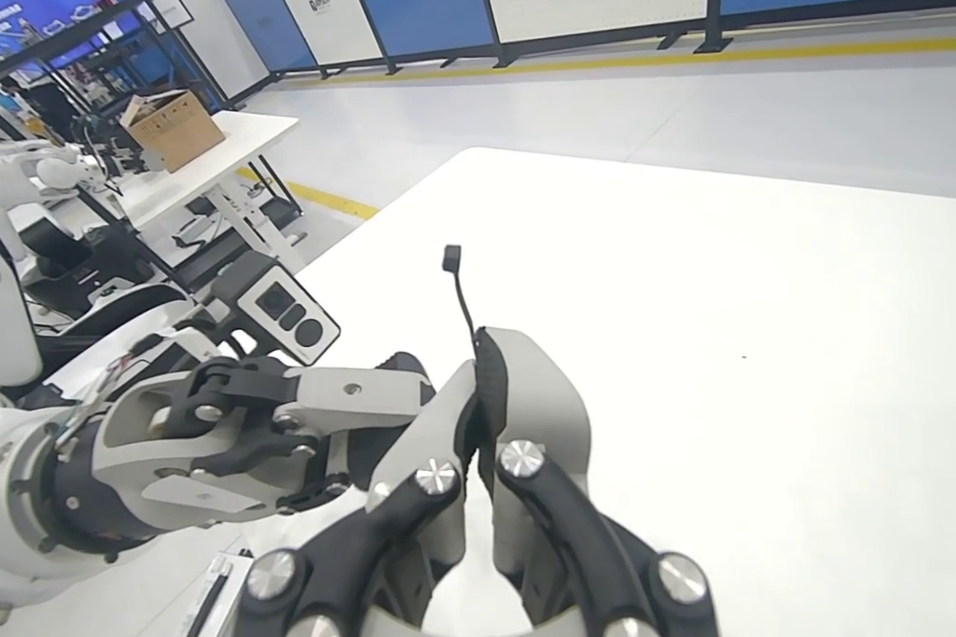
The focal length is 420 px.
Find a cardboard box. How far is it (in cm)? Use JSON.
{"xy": [172, 122], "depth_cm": 132.5}
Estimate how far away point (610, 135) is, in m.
1.855
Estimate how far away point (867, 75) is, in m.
1.533
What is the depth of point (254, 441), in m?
0.149
